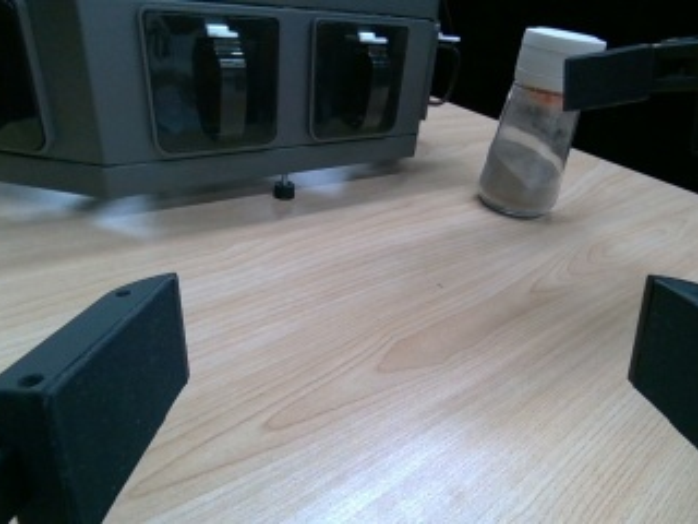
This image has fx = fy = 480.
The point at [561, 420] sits 194 millimetres from the camera.
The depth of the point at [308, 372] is 203 millimetres.
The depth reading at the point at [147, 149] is 284 millimetres.
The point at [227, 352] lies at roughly 208 millimetres from the camera.
